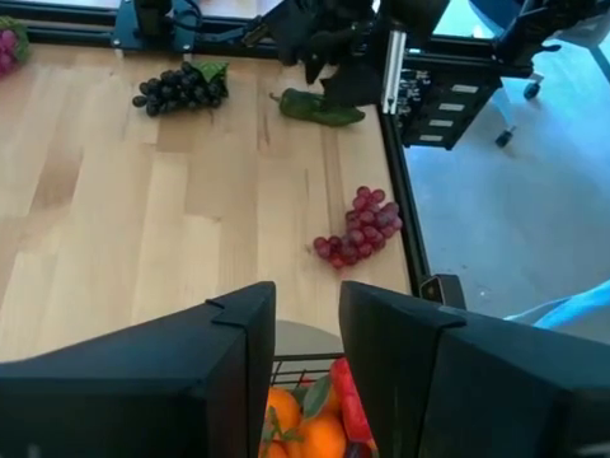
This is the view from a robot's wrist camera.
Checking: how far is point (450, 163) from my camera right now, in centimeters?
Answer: 204.5
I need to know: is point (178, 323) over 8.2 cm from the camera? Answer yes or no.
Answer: No
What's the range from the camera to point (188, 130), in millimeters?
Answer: 596
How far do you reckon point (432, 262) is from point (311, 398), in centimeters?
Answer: 149.1
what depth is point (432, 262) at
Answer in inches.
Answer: 68.4
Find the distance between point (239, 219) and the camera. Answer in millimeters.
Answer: 538
